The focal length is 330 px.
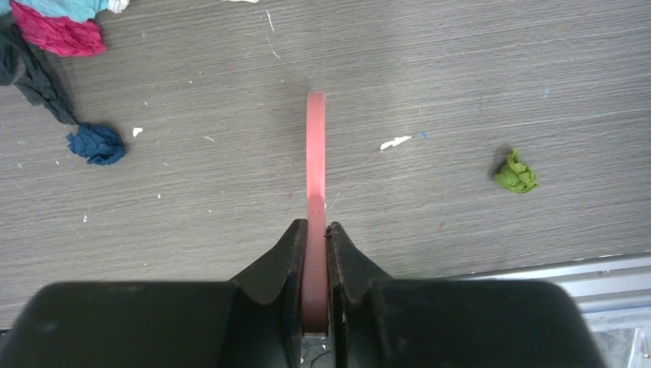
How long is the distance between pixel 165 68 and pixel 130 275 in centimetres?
21.2

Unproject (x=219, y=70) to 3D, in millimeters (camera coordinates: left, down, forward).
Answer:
(87, -101, 282)

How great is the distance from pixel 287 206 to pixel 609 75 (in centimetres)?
31.4

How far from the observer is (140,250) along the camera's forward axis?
1.091 ft

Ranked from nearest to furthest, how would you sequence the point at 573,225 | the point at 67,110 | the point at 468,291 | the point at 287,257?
the point at 468,291, the point at 287,257, the point at 67,110, the point at 573,225

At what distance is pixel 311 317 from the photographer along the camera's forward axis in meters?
0.114

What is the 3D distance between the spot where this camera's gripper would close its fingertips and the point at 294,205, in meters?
0.174

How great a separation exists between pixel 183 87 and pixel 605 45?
14.46 inches

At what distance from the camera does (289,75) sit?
285mm

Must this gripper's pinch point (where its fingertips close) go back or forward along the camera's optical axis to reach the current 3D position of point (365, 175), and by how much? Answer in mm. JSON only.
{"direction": "forward", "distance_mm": 166}

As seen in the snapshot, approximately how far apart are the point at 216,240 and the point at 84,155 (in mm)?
137

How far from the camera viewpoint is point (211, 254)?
0.336m

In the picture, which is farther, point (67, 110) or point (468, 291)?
point (67, 110)

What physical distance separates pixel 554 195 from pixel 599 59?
0.415 ft

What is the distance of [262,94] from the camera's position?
0.290 meters

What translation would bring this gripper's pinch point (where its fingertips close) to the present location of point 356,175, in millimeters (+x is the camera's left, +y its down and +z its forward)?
(-36, -30, 165)

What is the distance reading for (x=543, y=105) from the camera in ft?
0.980

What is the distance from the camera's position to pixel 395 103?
0.968ft

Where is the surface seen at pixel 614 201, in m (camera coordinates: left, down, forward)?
(-0.295, 0.013, 0.330)

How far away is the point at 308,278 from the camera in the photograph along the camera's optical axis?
112 millimetres

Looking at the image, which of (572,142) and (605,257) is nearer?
(572,142)

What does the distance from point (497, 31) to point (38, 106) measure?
40.1cm

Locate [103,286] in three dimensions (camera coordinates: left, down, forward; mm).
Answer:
(23, 10, 34)

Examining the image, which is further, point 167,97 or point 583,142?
point 583,142

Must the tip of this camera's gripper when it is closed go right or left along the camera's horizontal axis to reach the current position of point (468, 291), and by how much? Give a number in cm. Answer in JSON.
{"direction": "right", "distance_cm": 1.8}

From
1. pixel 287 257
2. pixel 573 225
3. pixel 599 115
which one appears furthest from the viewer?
pixel 573 225

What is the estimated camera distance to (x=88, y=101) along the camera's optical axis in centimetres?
28.7
